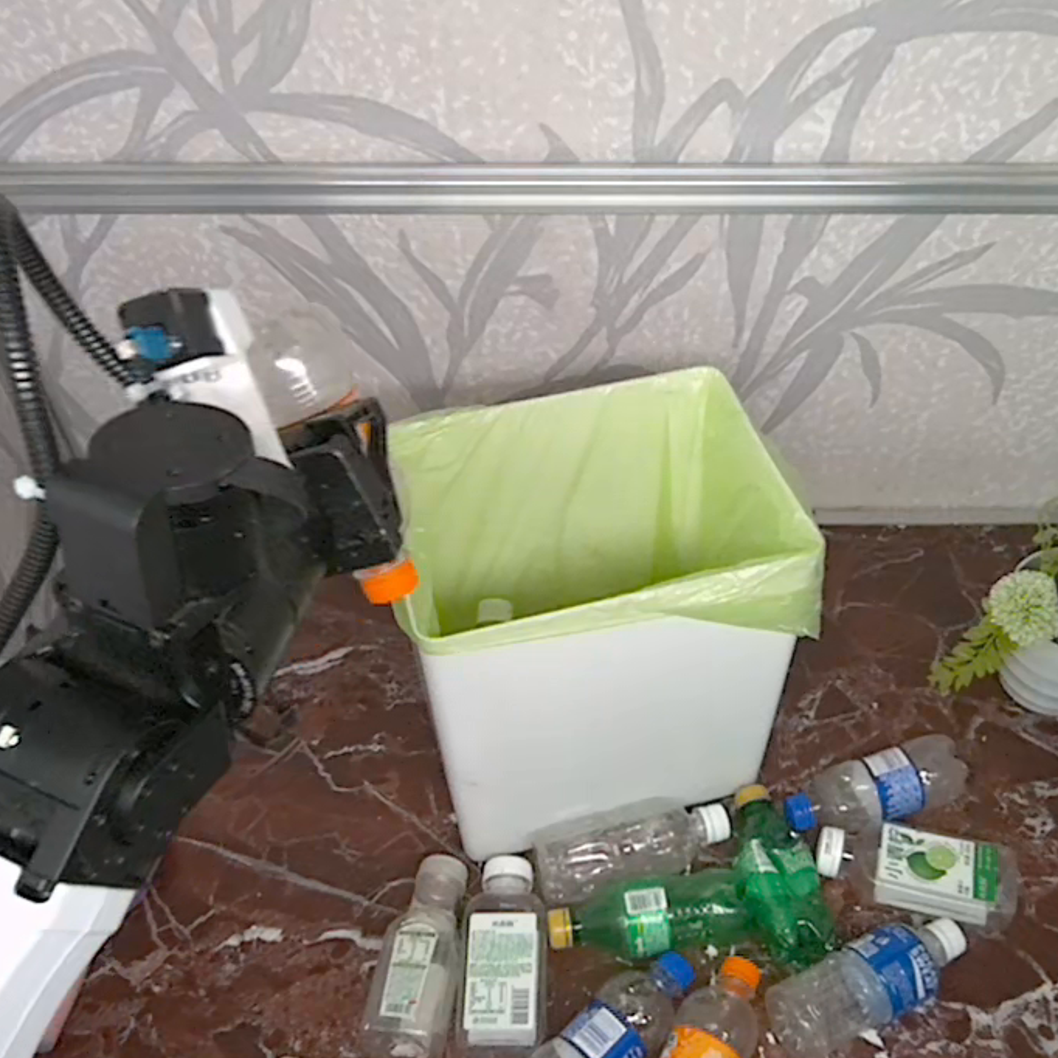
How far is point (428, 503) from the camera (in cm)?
92.2
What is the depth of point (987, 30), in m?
0.898
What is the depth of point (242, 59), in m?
0.911
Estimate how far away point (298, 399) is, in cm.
56.0
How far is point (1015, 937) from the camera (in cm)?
93.4
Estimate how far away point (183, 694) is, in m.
0.425
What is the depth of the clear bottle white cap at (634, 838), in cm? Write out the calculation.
Endpoints: (534, 868), (733, 808)
True size ≈ 17.4 cm
Size in pixels = √((733 − 534)² + (868 − 808)²) = 208 px
Focal length ≈ 1140 px
Distance = focal length × true size / size in pixels = 1140 × 17.4 / 208 = 95.4 cm
